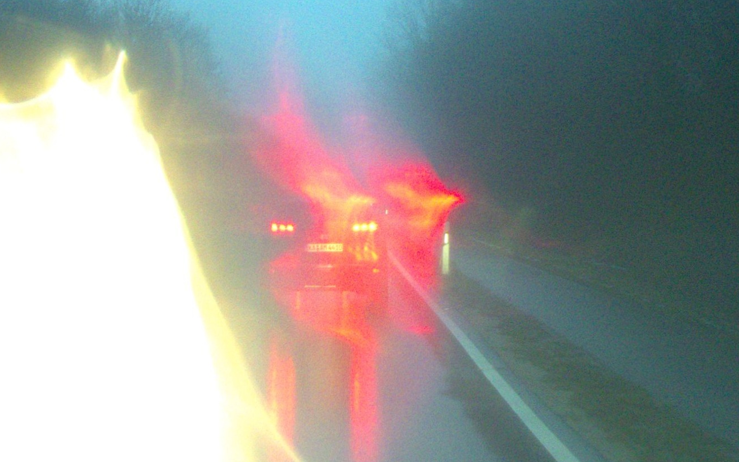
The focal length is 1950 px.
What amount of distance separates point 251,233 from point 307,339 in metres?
1.57

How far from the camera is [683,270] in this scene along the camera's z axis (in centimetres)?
4855

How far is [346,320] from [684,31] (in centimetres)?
2484

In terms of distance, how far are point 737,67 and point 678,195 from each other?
540cm

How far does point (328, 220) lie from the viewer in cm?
2538

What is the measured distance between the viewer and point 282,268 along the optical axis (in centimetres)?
2541

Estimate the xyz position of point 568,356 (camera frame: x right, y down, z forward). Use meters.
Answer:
(2.09, 1.30, 20.41)

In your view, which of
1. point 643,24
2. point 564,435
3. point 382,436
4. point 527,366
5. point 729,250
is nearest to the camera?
point 564,435

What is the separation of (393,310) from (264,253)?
1848 mm

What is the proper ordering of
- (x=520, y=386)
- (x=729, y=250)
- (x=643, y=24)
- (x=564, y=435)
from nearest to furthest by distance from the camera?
(x=564, y=435), (x=520, y=386), (x=729, y=250), (x=643, y=24)

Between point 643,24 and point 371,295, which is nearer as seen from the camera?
point 371,295

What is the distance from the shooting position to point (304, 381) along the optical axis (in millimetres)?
25479

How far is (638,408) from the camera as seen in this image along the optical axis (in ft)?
47.1

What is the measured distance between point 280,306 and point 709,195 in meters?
24.3

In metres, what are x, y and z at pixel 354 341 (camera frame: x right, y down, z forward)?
(-0.20, 1.43, 25.45)

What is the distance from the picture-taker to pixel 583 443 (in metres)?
11.8

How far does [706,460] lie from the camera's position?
12.0 m

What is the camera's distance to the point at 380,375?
1002 inches

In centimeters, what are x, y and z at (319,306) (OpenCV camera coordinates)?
(-65, 98, 2550)

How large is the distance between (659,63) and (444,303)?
81.4 ft

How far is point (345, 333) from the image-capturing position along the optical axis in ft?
84.0

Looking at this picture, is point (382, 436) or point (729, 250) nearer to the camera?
point (382, 436)

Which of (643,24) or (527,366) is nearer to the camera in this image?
(527,366)
